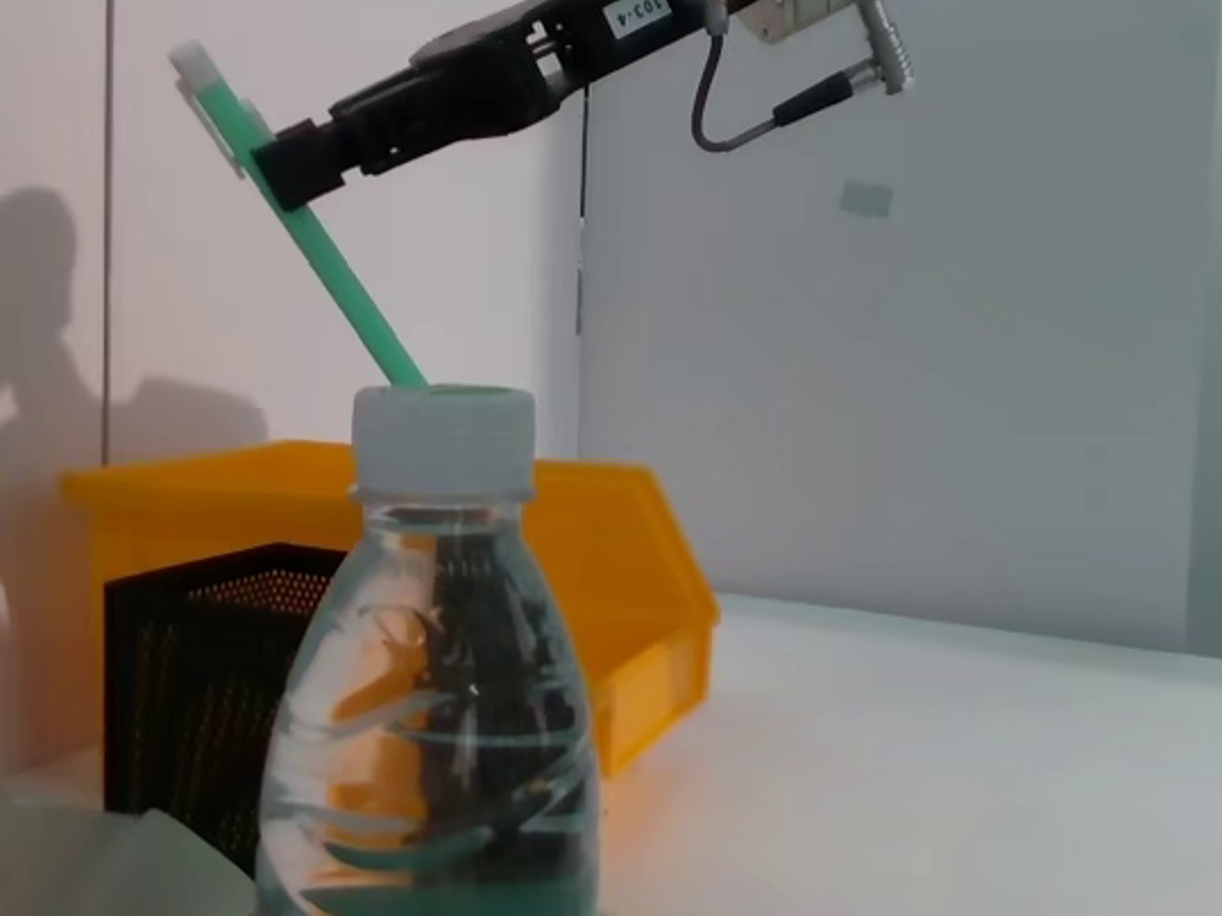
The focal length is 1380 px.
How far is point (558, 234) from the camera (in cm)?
93.4
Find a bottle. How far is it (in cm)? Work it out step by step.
Position in the image: (431, 785)
Opposite edges: (300, 651), (572, 651)
Apparent size = 572 - 300 = 272 px
Actual size ~ 4.6 cm
Distance = focal length * actual size / apparent size = 1380 * 4.6 / 272 = 23.3 cm
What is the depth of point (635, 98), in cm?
94.7
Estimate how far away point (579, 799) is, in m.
0.239
